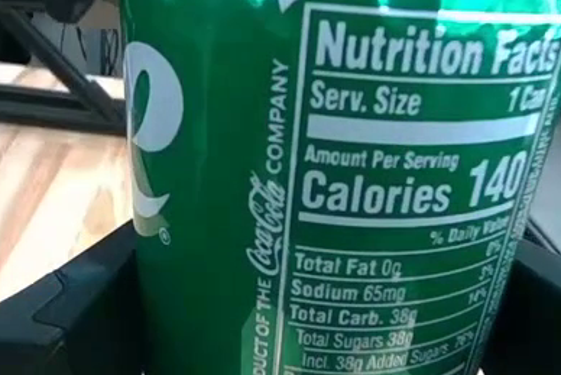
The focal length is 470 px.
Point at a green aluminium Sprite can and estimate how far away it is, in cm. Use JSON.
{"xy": [354, 31], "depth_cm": 5.1}
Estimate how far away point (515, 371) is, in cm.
8.0
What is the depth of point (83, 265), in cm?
7.8
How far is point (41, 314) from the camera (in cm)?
6.2
